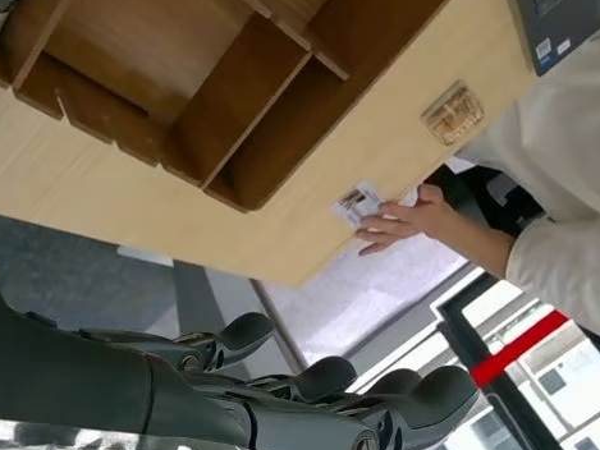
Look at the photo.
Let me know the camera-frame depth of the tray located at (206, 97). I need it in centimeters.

31.8 cm

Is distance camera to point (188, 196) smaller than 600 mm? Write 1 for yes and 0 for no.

1

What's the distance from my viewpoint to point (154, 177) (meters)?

0.462 m

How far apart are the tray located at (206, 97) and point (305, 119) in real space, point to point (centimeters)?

6.0 cm

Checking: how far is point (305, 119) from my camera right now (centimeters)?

30.2 cm

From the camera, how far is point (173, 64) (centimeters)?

31.2 cm

